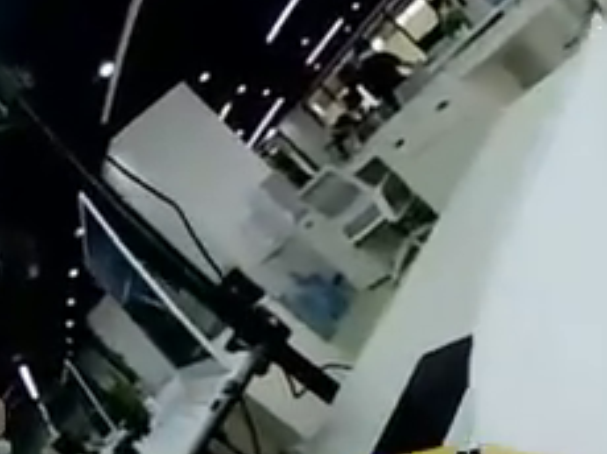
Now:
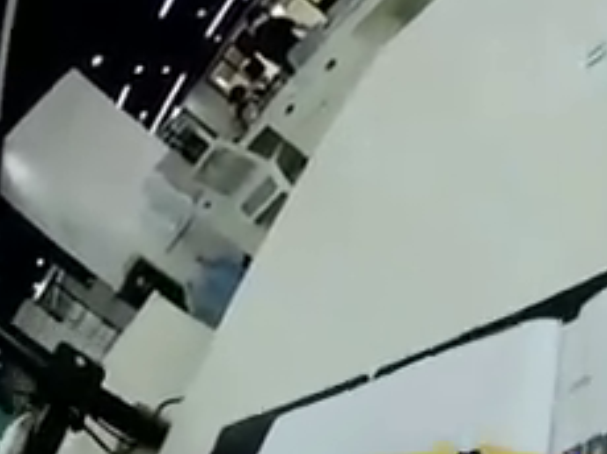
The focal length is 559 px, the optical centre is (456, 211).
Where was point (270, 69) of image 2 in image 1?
[368, 101]
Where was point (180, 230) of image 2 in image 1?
[278, 246]
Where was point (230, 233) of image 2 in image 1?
[328, 252]
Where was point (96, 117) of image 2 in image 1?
[201, 130]
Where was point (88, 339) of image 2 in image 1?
hidden
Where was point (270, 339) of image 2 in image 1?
[463, 299]
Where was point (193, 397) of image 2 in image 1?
[377, 349]
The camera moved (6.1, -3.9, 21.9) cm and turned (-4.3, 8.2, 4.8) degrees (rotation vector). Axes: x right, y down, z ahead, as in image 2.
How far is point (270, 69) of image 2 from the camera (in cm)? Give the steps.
Match in image 1: (368, 101)
Lens distortion: too large to triangulate
Depth by eye ≈ 477.5 cm
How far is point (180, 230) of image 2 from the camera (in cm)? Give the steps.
Match in image 1: (278, 246)
Lens distortion: too large to triangulate
Depth by eye ≈ 371.8 cm
